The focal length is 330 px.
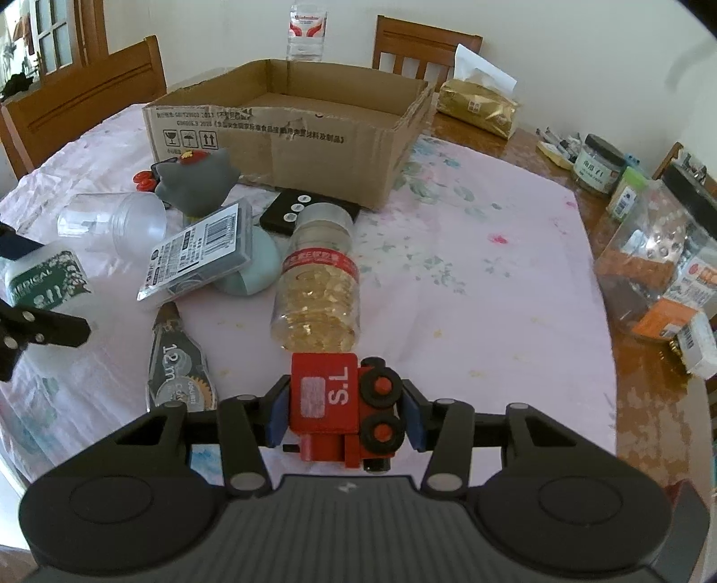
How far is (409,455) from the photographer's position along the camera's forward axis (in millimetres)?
155

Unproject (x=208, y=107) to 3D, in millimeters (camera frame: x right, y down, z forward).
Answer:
(-118, -170, 229)

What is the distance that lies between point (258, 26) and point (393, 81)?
1.207 meters

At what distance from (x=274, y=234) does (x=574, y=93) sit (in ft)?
4.436

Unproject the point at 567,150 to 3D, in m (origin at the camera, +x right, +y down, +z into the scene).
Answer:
(0.391, -0.278, 0.446)

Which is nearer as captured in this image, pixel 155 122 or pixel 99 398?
pixel 99 398

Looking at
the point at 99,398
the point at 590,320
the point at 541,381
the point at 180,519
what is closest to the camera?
the point at 180,519

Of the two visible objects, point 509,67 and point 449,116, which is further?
point 509,67

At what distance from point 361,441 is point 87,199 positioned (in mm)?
267

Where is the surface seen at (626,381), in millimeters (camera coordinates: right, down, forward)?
(219, 58, 188)

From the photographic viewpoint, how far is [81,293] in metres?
0.147

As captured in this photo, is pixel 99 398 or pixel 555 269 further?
pixel 555 269

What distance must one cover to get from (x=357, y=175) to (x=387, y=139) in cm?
4.0

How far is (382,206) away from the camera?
0.267 meters

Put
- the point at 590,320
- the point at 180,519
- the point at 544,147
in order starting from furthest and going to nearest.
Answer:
the point at 544,147, the point at 590,320, the point at 180,519

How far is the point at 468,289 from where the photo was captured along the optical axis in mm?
228

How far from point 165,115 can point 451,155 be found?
0.323m

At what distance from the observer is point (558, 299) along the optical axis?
0.232 m

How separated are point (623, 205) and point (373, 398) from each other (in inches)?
17.83

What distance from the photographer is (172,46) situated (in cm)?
114.1

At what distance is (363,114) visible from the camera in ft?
1.300

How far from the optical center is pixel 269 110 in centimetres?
22.0

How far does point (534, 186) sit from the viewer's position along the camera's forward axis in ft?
1.136
